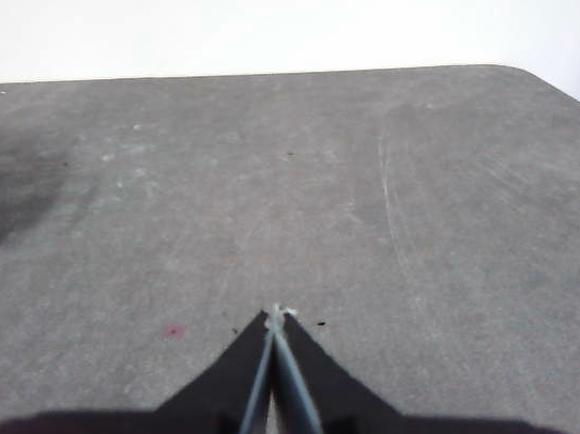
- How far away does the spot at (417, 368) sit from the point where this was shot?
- 10.4 inches
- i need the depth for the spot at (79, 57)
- 26.9 inches
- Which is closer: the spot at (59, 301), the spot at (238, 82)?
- the spot at (59, 301)
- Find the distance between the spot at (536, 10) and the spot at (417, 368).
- 25.2 inches
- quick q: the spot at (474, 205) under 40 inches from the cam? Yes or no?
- yes
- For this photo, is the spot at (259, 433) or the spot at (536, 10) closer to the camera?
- the spot at (259, 433)
